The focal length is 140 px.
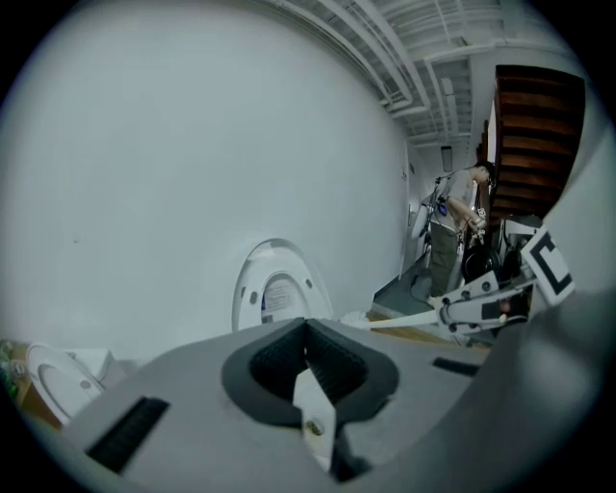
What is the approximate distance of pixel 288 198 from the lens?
62.2 centimetres

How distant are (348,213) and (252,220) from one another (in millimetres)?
631

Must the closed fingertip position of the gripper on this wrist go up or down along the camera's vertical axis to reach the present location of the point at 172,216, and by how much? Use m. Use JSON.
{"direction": "up", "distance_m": 0.149}

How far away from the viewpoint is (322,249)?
2.627 ft

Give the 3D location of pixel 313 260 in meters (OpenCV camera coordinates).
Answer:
(0.036, 0.075, 0.765)

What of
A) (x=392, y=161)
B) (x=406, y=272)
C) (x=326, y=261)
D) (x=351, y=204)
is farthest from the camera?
(x=406, y=272)

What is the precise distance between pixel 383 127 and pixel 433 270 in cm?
161.0

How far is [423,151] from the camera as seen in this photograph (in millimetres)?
2241

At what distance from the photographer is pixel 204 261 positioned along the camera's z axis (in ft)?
1.45

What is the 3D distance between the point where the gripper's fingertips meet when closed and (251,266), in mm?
427

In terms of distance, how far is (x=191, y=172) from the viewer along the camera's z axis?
0.38m

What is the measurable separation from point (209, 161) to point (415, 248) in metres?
3.35

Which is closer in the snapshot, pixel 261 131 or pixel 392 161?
pixel 261 131

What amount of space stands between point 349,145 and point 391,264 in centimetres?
138.8

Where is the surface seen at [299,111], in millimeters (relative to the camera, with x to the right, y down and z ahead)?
(-34, -694, 587)

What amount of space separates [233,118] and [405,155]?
2383mm

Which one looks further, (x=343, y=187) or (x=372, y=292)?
(x=372, y=292)

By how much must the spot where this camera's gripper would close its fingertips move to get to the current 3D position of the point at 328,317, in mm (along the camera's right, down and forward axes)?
(86, 247, 465)

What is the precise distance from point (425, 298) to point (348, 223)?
1.43m

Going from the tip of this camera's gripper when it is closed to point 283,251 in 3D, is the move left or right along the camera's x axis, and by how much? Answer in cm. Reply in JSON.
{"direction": "left", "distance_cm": 10.0}

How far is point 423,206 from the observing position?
1.36 metres

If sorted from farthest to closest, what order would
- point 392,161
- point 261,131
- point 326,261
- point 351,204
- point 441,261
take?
point 392,161 → point 441,261 → point 351,204 → point 326,261 → point 261,131

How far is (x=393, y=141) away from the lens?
1400mm

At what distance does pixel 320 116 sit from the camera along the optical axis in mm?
672

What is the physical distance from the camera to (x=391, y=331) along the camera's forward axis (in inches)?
41.07

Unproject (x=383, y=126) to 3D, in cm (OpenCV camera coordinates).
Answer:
(84.9, -132.1, 122.2)

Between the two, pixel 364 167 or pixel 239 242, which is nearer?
pixel 239 242
